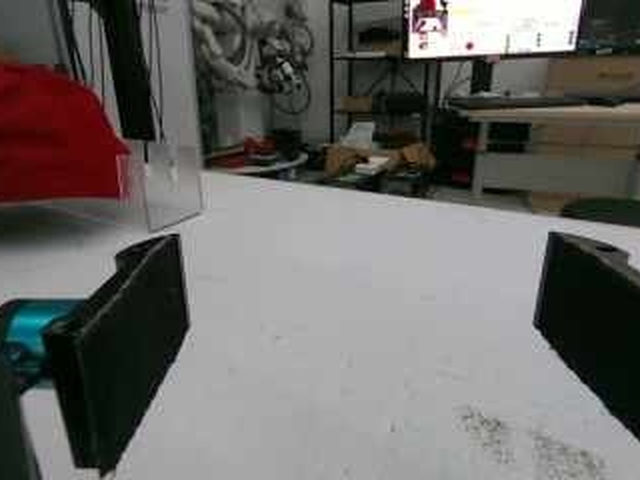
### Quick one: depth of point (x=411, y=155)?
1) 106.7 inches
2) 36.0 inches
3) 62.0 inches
1) 106.7 inches

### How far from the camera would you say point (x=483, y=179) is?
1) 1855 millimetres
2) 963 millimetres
1) 1855 millimetres

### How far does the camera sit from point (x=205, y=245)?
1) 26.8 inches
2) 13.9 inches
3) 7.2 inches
2) 13.9 inches

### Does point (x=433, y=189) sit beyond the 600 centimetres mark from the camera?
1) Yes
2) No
2) No

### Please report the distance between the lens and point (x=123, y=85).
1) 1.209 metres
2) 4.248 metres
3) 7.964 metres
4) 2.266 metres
1) 1.209 metres

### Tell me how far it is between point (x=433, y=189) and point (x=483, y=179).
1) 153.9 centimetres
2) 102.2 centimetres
2) 102.2 centimetres

